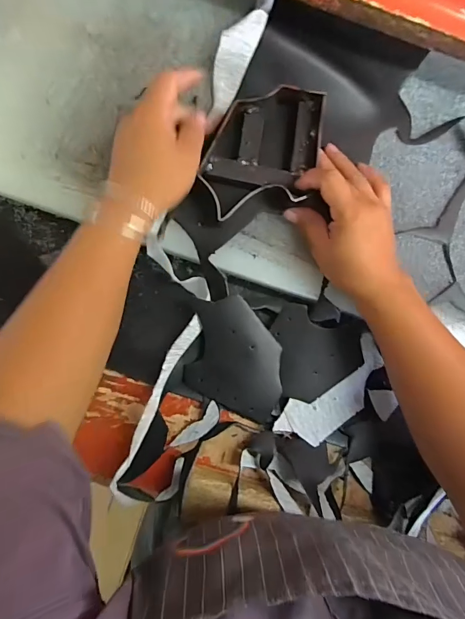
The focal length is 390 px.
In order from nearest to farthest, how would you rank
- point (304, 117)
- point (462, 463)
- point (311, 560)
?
point (311, 560), point (462, 463), point (304, 117)

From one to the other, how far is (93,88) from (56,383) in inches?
11.53

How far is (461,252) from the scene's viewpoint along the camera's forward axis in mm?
409

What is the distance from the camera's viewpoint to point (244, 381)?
404 mm

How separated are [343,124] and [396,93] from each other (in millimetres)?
62

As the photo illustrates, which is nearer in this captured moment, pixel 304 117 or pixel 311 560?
pixel 311 560

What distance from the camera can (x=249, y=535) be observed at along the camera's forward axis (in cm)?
25.6

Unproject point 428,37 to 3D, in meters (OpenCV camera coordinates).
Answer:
(0.179, -0.248, 0.354)

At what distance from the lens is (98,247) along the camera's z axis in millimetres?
308

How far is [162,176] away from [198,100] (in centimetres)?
11.5

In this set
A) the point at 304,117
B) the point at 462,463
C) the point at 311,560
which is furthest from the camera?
the point at 304,117

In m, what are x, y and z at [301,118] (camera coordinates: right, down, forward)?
(0.067, -0.187, 0.380)

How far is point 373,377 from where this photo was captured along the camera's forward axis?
43.0cm

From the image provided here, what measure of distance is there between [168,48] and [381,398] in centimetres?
42.9

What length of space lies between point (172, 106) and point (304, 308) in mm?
227

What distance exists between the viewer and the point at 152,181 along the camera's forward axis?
1.081 ft

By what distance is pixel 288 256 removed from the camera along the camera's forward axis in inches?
15.73

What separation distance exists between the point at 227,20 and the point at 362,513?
1.752 feet

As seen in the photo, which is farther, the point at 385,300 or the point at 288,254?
the point at 288,254

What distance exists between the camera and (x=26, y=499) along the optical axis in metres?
0.237

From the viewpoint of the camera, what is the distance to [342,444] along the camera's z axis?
412 millimetres

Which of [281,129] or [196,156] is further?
[281,129]

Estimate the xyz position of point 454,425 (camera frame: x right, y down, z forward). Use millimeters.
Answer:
(190, 99, 333)
